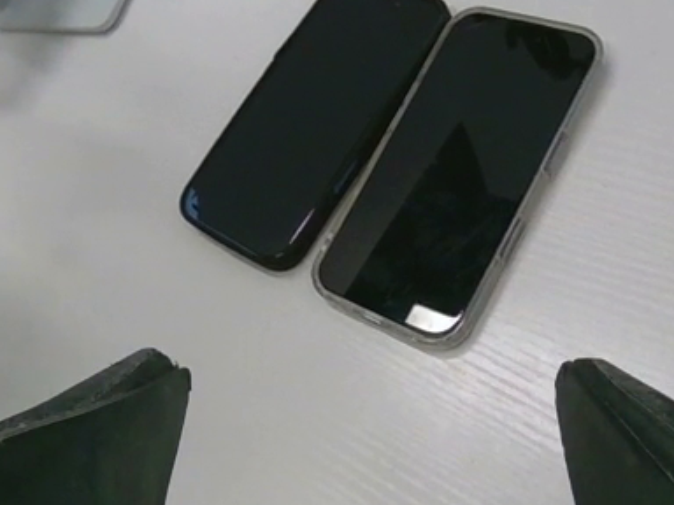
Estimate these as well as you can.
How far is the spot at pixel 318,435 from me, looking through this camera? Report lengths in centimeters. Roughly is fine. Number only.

30

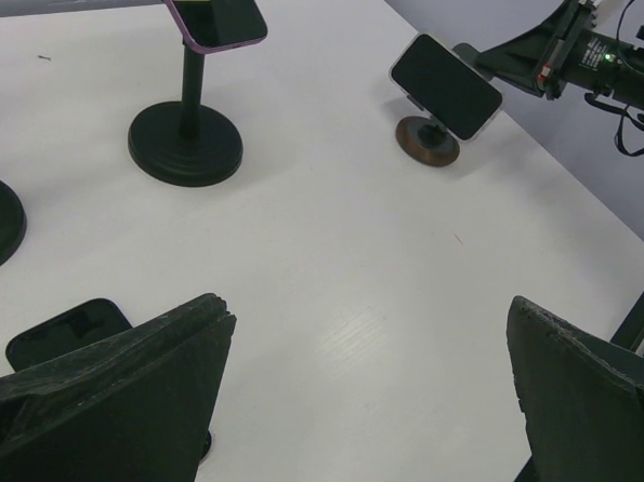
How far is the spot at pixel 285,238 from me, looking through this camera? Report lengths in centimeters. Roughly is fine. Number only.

48

